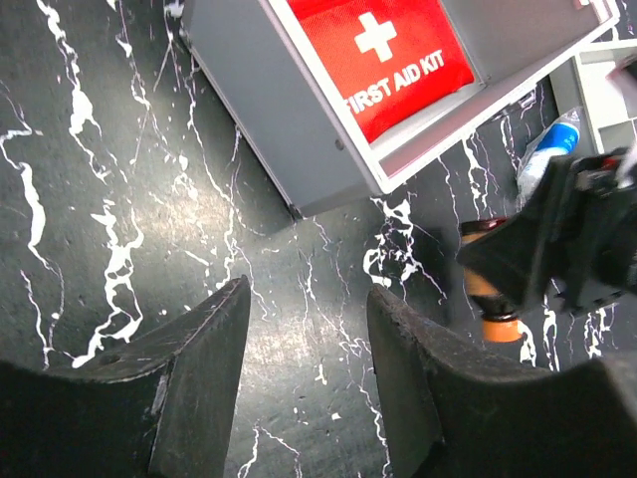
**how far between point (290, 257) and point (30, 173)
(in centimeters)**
roughly 17.2cm

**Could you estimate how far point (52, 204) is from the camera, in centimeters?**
roughly 23.3cm

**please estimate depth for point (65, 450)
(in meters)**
roughly 0.046m

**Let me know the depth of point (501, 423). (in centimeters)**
roughly 5.0cm

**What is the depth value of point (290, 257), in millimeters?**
roughly 292mm

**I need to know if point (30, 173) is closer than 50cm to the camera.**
yes

